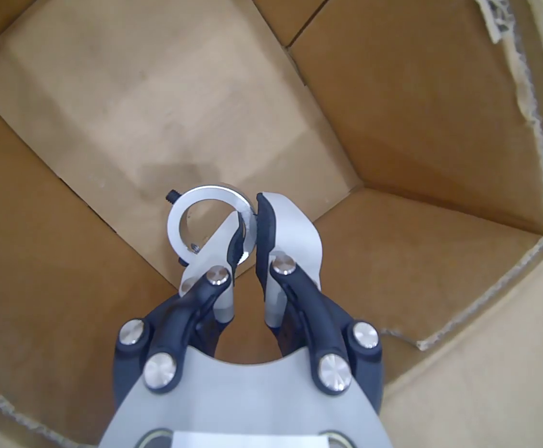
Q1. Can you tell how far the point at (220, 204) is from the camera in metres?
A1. 0.212 m

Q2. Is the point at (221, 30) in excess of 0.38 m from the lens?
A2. No

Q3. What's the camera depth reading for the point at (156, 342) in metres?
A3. 0.063 m

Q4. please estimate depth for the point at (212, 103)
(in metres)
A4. 0.184 m

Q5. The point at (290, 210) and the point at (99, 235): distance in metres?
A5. 0.166 m

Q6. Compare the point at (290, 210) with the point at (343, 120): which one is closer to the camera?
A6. The point at (290, 210)

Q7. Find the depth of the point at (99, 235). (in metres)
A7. 0.180 m

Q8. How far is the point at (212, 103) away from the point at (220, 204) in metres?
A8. 0.088 m

